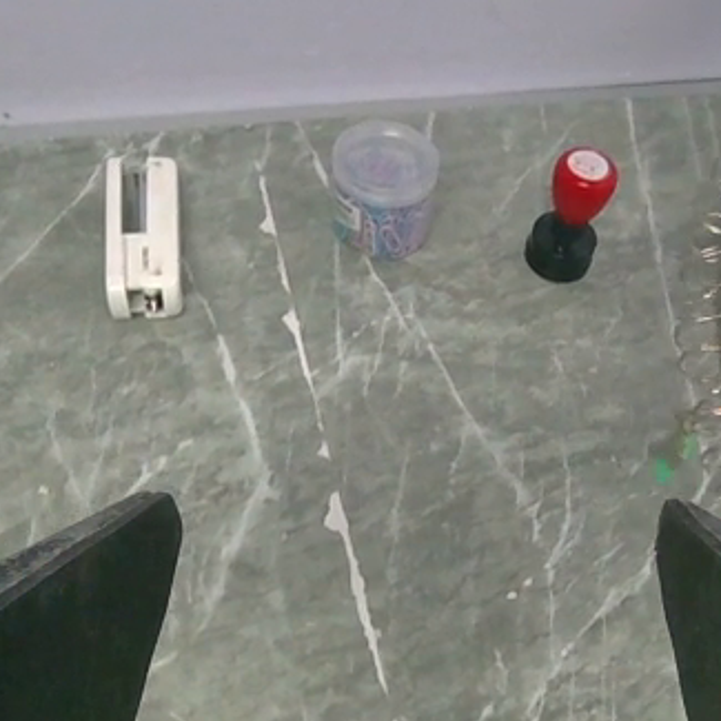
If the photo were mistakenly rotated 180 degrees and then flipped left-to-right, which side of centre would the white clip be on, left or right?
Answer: left
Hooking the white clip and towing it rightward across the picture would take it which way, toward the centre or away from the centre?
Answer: toward the centre
